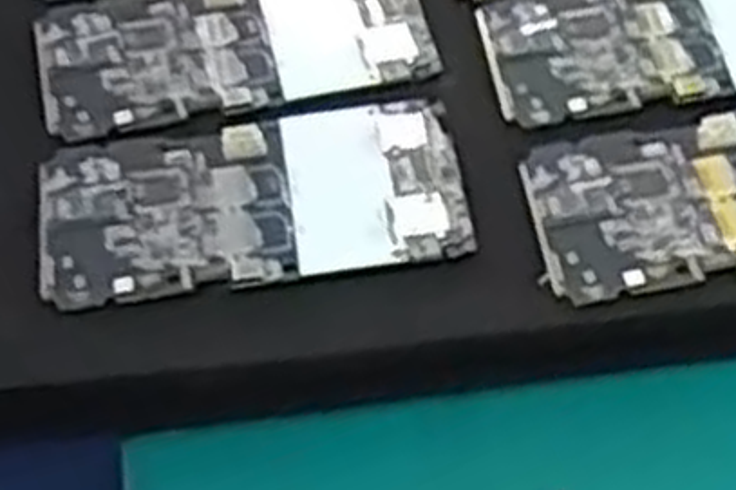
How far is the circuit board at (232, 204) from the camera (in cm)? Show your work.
Opposite edges: (38, 235), (459, 173)
True size ≈ 13.3 cm
Size in the image = √((459 - 38)² + (235 - 173)²) = 426 px
Focal length ≈ 1450 px
Depth = focal length · true size / size in the image = 1450 · 13.3 / 426 = 45.3 cm
